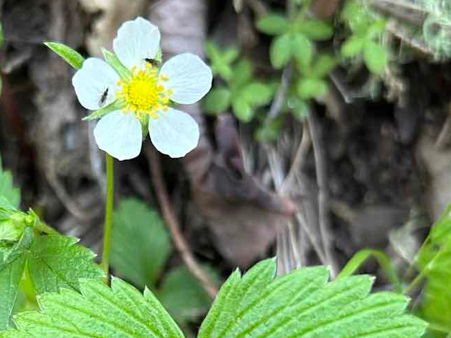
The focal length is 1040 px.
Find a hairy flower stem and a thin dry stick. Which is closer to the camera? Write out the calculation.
Hairy flower stem: at (107, 216), depth: about 14.2 cm
Thin dry stick: at (323, 193), depth: about 19.2 cm
Compare the depths: 14.2 < 19.2
Closer to the camera: hairy flower stem
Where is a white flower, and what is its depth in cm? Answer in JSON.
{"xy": [142, 93], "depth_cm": 14.5}
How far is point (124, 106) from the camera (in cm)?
14.4
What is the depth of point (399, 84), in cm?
18.5
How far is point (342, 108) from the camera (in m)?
0.193
